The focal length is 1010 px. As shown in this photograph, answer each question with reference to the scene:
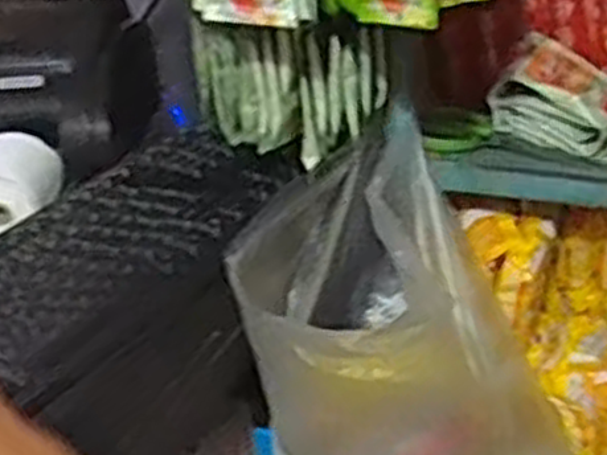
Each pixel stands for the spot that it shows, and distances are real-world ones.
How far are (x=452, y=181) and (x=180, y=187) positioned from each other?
0.211 m

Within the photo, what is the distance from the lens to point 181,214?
2.187 feet

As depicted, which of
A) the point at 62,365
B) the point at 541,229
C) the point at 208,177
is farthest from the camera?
the point at 541,229

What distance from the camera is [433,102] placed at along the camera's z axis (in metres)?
0.839

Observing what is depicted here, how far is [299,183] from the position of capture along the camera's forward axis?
2.282ft

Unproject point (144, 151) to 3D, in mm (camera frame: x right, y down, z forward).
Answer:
(-112, -54, 739)

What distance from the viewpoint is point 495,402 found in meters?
0.739

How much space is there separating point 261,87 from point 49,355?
0.217 meters

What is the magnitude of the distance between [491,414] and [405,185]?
7.10 inches

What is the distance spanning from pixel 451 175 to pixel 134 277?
0.279 meters

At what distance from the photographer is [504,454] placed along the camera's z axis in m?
0.736

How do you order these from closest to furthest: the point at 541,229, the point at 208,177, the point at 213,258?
the point at 213,258, the point at 208,177, the point at 541,229

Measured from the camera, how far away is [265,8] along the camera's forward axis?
57.6 cm

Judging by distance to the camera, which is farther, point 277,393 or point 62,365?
point 277,393

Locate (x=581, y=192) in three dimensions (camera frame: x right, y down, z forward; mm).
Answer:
(206, -26, 736)

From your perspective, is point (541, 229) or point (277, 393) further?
point (541, 229)

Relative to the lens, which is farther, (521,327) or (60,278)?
(521,327)

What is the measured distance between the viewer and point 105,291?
59.0cm

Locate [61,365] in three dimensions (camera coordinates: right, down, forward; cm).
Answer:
(-13.0, 7.5, 55.9)

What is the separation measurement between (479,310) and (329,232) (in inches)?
5.22

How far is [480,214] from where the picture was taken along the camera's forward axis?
81.4cm

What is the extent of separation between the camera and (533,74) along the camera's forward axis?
0.751 m

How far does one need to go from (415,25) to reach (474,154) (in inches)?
9.46
